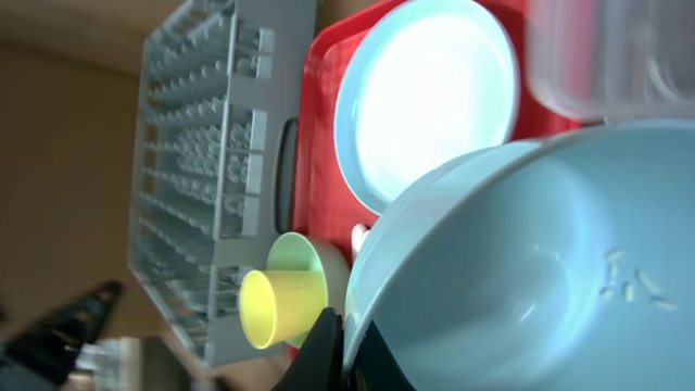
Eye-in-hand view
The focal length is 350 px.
Of the surface at (x=79, y=82) and the surface at (x=538, y=219), the one sitting further away is the surface at (x=79, y=82).
The surface at (x=595, y=92) is more remote from the camera than the surface at (x=451, y=263) by 68 millimetres.
From where the picture was taken, the surface at (x=187, y=210) is about 704 millimetres away.
